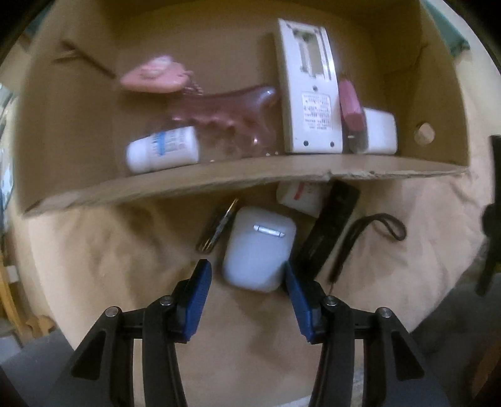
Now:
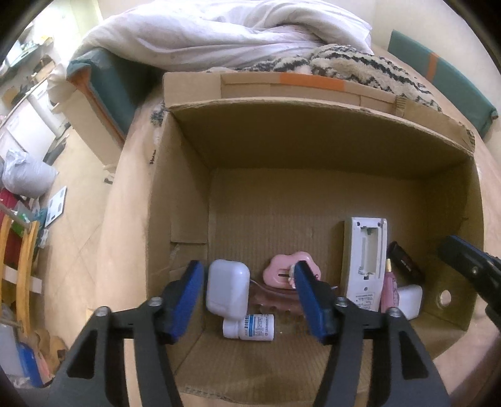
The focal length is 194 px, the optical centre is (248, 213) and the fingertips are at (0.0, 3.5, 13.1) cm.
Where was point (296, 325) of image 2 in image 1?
[227, 146]
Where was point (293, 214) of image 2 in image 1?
[209, 29]
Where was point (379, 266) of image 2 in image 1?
[328, 70]
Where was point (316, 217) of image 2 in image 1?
[237, 29]
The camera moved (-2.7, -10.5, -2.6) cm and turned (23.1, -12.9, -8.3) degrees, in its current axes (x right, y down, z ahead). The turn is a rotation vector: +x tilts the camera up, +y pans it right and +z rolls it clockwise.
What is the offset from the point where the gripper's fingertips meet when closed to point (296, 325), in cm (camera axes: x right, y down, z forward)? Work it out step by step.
In image 1: (227, 146)
Lens distortion: too large to triangulate
Depth by eye: about 16.5 cm
Right of the camera: about 4.8 cm
Down from the camera: about 11.2 cm
Offset = (right, down, depth) - fingertips = (4.8, 11.2, 16.5) - (0.0, 3.5, 13.1) = (4.8, 7.7, 3.4) cm
Would the fingertips close on that exact spot? no
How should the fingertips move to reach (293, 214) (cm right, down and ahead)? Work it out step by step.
In image 1: (209, 29)
Lens distortion: too large to triangulate
Depth by eye: about 18.7 cm
Right of the camera: about 4.5 cm
Down from the camera: about 0.2 cm
Offset = (right, down, depth) - fingertips = (4.5, 0.2, 18.7) - (0.0, 3.5, 13.1) = (4.5, -3.3, 5.6) cm
Would the fingertips close on that exact spot? no
